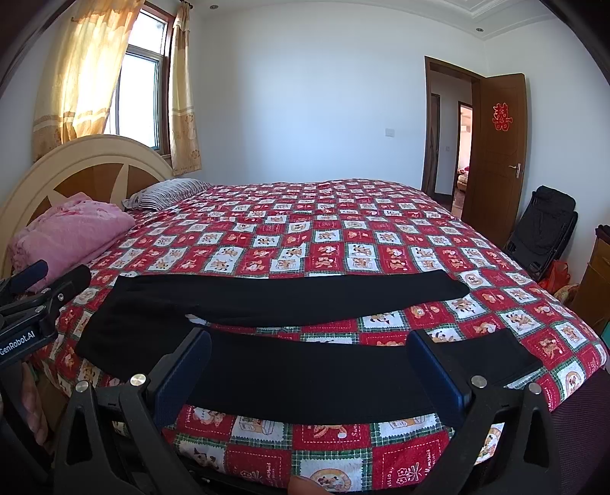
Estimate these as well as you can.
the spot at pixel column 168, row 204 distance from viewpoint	106.8 cm
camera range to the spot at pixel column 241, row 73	164.2 cm
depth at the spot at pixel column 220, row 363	29.1 cm
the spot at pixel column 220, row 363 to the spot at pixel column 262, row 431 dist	11.4 cm
